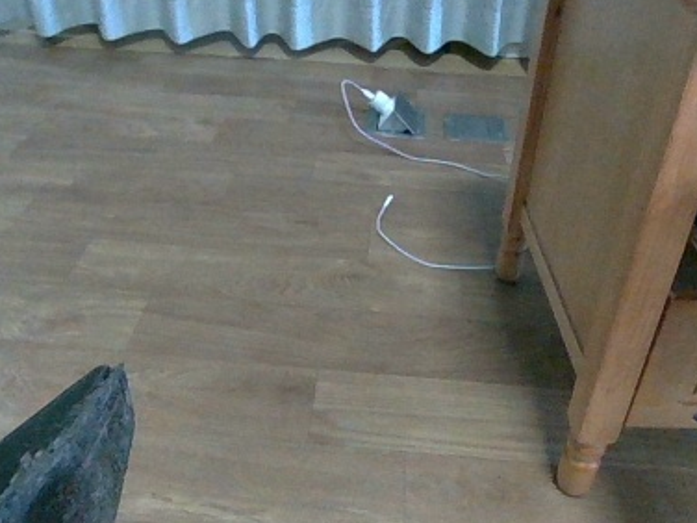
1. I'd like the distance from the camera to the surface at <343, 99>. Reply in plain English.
Close to 1511 mm.
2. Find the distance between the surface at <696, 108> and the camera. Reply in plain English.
I'd estimate 477 mm.
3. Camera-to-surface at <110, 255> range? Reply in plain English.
The camera is 1048 mm from the surface at <110, 255>.
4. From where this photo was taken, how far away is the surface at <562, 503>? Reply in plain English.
The camera is 724 mm from the surface at <562, 503>.
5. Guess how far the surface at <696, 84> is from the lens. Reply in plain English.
Roughly 466 mm from the viewpoint.
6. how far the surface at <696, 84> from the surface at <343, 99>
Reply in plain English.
Close to 1092 mm.
